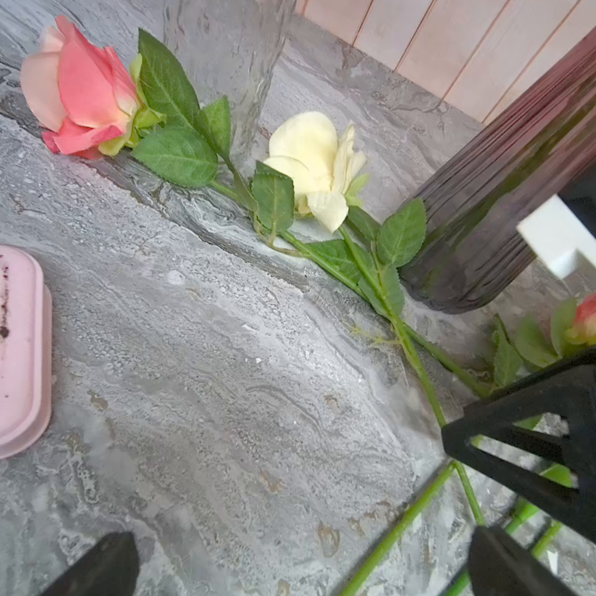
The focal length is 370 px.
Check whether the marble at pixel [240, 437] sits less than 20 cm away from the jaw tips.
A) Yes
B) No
A
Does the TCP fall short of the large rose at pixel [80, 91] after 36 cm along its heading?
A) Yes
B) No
B
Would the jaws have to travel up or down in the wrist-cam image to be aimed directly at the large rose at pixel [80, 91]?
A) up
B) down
A
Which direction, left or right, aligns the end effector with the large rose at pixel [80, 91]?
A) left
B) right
A
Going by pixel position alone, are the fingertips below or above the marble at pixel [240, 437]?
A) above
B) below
B
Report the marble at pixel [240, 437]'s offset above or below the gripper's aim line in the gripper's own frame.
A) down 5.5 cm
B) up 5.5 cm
A
